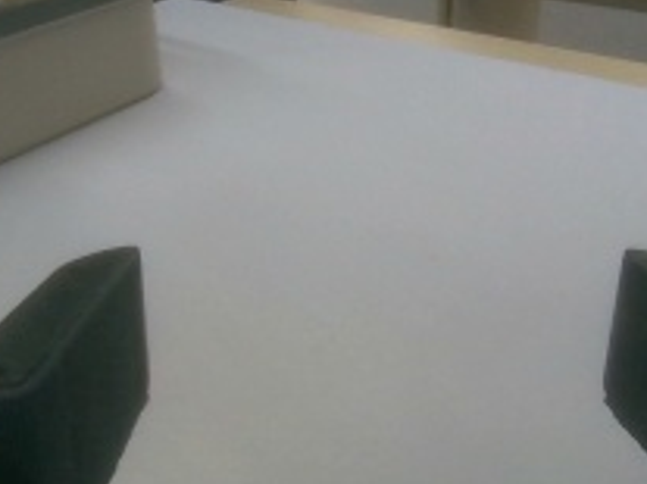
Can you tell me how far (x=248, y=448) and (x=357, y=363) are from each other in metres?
0.056

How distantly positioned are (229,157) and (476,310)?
18.5 cm

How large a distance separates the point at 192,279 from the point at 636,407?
24.2 centimetres

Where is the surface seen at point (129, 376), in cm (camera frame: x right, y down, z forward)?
(-2.6, 1.8, 8.9)

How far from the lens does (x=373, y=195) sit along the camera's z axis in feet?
1.194

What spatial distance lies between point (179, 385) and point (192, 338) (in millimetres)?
26

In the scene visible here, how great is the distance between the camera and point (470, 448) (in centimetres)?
23.2

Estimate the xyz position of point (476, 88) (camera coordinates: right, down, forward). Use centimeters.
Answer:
(10.5, -10.5, 46.9)

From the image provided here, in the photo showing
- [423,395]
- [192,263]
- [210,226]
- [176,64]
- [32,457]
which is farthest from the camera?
[176,64]

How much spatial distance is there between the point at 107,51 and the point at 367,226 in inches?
8.63

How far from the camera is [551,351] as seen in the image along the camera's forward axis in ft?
0.877

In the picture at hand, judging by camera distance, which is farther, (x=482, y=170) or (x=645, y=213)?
(x=482, y=170)

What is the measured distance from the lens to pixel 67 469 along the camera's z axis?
0.071m

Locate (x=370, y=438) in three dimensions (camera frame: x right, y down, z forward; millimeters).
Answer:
(16, 69, 237)

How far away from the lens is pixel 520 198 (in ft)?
1.168

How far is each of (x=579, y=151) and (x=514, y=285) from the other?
13.5 centimetres

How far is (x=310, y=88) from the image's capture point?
480 millimetres

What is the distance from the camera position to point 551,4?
72.29 inches

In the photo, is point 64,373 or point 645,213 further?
point 645,213

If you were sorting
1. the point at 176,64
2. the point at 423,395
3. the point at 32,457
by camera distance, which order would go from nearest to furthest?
the point at 32,457
the point at 423,395
the point at 176,64

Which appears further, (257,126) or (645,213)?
(257,126)

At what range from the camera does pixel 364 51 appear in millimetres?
534

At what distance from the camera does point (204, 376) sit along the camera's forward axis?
263 mm
